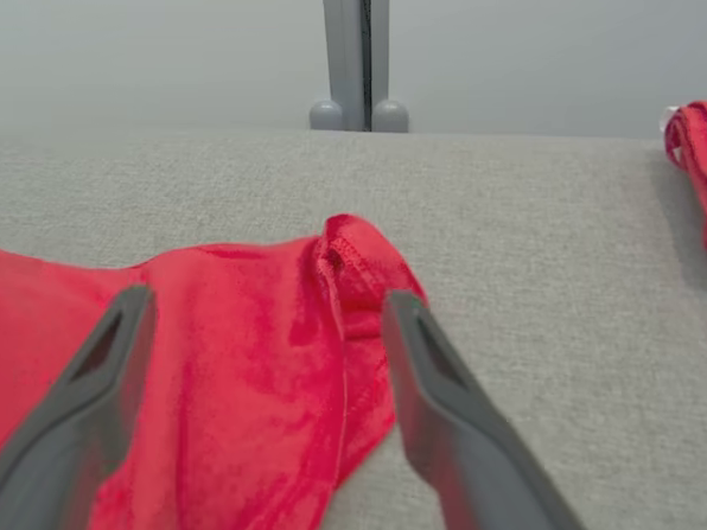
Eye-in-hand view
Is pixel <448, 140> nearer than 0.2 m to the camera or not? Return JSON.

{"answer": false}

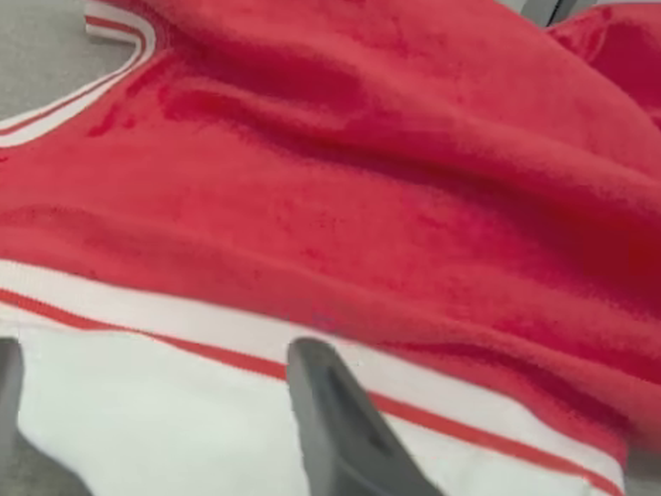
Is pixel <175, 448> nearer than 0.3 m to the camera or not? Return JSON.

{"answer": true}

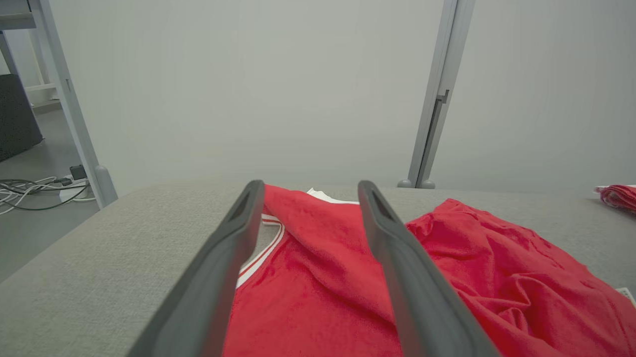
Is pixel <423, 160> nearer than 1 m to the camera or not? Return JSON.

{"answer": true}

